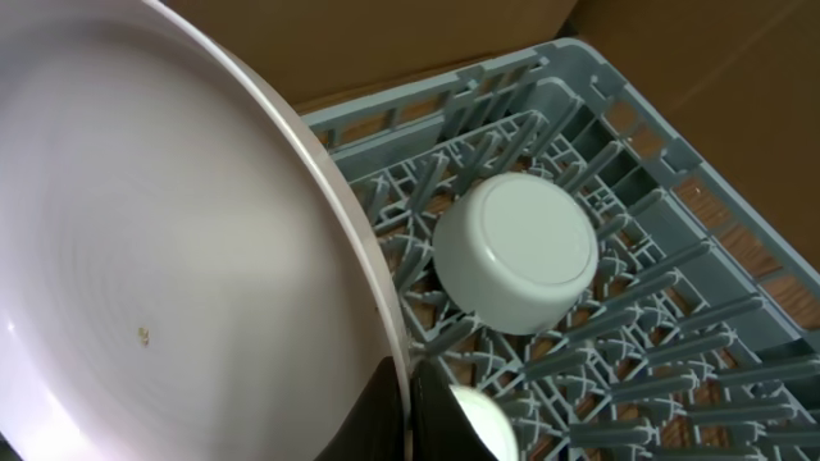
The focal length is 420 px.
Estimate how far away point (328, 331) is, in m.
0.111
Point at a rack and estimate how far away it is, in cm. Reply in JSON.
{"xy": [666, 192], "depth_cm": 37.2}
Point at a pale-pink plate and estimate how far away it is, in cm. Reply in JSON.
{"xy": [153, 256], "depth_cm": 12.0}
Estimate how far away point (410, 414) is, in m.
0.076
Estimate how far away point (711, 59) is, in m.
0.462
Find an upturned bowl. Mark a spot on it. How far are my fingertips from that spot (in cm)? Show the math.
Where the fingertips would meet: pixel (405, 381), depth ≈ 9.5 cm
Upturned bowl: pixel (520, 250), depth ≈ 26.4 cm
Forward = object depth - fingertip depth = 26.4 - 9.5 = 16.9 cm
Right of the fingertips ≈ 7.3 cm
Down from the fingertips ≈ -2.1 cm
Total distance = √(forward² + right² + down²) = √(16.9² + 7.3² + (-2.1)²) = 18.5 cm
